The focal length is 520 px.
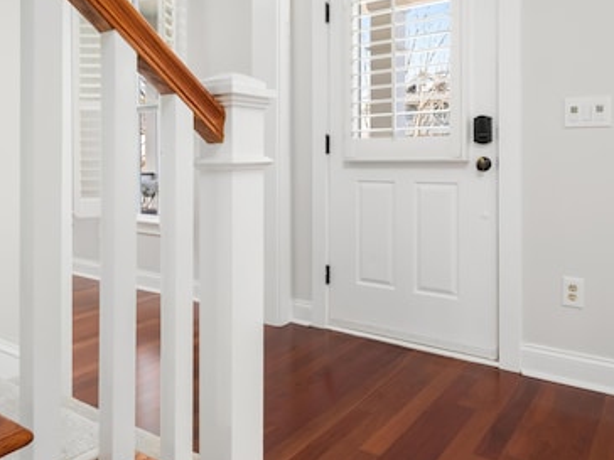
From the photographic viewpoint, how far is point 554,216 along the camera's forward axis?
219 centimetres

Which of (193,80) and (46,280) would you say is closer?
(46,280)

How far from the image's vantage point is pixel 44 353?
0.83 meters

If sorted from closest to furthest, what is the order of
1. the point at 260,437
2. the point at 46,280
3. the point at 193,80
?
1. the point at 46,280
2. the point at 193,80
3. the point at 260,437

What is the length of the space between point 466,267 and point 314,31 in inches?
59.4

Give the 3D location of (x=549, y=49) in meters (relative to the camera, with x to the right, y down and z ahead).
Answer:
(1.03, -0.77, 2.13)

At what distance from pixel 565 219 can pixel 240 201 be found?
1.62 metres

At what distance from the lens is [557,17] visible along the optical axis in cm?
210

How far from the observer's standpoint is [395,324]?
2741 mm

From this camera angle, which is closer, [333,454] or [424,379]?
[333,454]

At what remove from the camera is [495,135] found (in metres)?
2.33

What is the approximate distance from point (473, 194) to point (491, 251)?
0.92 feet

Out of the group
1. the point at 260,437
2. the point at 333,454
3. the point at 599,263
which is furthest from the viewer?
the point at 599,263

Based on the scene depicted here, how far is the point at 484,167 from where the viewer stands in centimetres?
235

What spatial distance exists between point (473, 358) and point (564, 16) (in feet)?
5.17

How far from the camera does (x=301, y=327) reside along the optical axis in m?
3.02

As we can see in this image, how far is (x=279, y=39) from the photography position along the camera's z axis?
290 cm

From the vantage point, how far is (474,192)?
2.42 metres

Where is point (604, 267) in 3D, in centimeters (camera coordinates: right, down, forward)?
(122, 15, 209)

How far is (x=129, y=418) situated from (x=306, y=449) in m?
0.96

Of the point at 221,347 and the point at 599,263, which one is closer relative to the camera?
the point at 221,347

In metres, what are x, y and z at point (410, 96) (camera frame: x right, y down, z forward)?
(0.52, -0.67, 2.57)

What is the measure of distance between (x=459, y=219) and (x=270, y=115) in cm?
122
